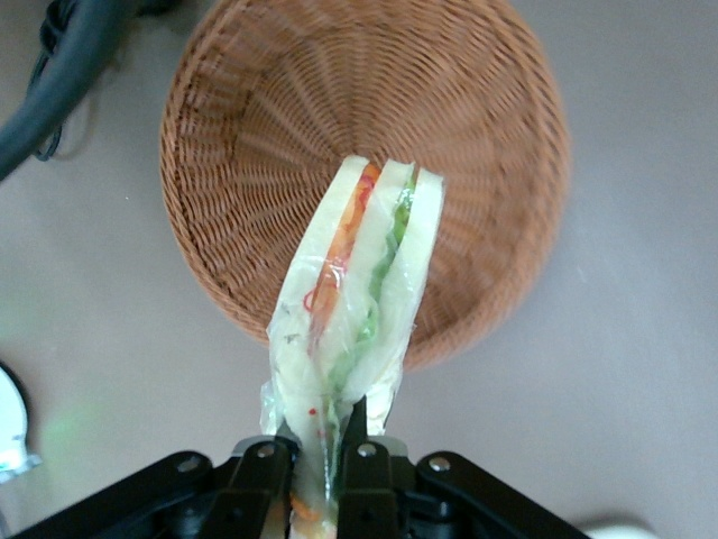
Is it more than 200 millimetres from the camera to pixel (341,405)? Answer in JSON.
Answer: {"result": false}
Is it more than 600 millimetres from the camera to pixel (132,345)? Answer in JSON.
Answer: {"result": false}
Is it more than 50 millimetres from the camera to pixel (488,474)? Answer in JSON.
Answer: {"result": true}
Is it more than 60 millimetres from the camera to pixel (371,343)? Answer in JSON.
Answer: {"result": true}
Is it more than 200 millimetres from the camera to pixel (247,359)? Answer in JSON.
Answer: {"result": true}
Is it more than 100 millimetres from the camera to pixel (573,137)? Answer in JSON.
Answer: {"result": true}
